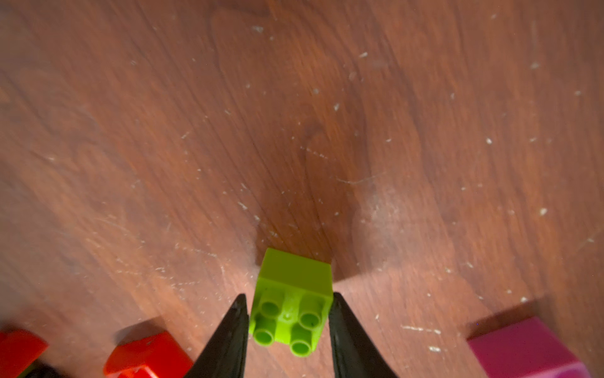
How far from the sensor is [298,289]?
0.286 feet

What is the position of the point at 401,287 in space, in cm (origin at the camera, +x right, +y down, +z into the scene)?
(5.6, 4.8, 10.7)

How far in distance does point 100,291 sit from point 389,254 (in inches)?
6.56

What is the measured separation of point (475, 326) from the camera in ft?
0.361

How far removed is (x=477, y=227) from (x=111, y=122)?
16.7 centimetres

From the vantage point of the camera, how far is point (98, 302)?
13.1 centimetres

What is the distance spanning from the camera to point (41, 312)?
0.456ft

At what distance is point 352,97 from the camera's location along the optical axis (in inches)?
3.20

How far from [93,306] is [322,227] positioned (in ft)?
0.496

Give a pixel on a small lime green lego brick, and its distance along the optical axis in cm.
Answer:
(294, 288), 8.7 cm

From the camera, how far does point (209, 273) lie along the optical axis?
0.115 m

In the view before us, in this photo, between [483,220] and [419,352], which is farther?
[419,352]

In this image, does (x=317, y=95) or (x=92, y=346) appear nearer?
(x=317, y=95)

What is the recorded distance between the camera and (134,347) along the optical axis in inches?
5.33

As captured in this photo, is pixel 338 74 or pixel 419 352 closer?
pixel 338 74

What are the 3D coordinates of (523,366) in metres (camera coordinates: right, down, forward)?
(0.101, 0.073, 0.092)

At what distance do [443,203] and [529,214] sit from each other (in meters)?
0.036

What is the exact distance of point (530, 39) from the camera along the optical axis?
0.234ft
